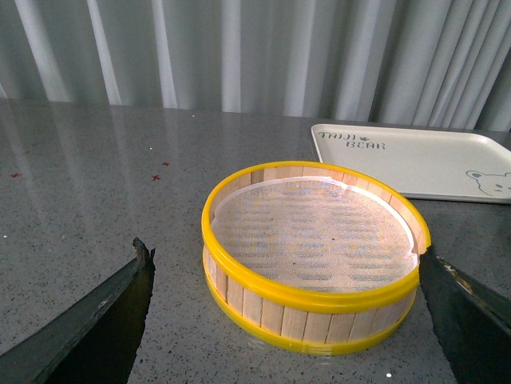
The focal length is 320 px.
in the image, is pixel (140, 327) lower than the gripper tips yes
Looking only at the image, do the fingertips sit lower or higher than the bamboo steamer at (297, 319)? higher
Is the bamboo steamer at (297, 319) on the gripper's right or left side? right
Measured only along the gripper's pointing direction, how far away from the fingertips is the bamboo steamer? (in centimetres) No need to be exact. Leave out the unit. 8
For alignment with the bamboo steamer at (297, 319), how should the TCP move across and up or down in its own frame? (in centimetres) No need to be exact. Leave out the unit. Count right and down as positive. (2, 13)
